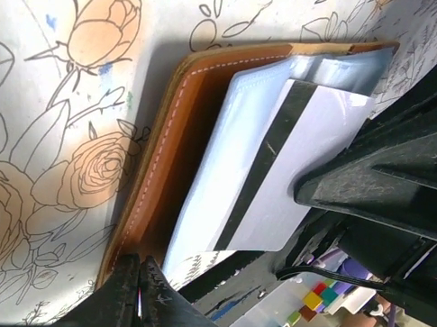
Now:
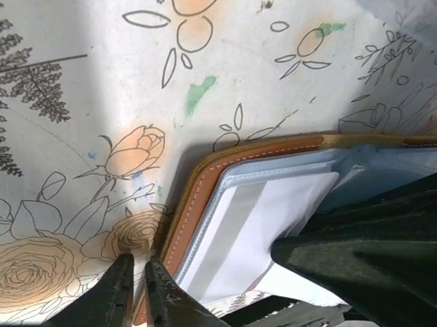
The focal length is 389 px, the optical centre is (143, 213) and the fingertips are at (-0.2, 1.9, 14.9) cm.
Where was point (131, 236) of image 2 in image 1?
[93, 172]
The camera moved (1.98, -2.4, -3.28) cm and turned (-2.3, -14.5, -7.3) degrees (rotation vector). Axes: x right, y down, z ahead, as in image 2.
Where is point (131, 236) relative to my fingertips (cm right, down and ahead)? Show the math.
Same point in image 1: (93, 172)
Lens distortion: small
Without the rotation = (93, 172) rotated by (2.3, 14.5, 7.3) degrees = (198, 156)
Disparity in y = 156 - 236 = -80 px
Pixels from centre = 156 - 213 = -57 px
Depth = (focal length * move down - pixels from centre * move ahead) / disparity = (389 * (-2.4) - (-57) * (-3.28)) / (-80) = (-933.6 - 186.96) / (-80) = -1120.56 / (-80) = 14.0 cm
Right of the camera = (x - centre x) * depth / focal length = (131 - 143) * 14.0 / 389 = -0.4 cm
Down from the camera = (y - centre y) * depth / focal length = (236 - 213) * 14.0 / 389 = 0.8 cm
Offset = (right, down, depth) - fingertips = (-0.4, 0.8, 14.0) - (-0.2, 1.9, 14.9) = (-0.2, -1.1, -0.9) cm
If I closed now, would that point be between the fingertips? maybe
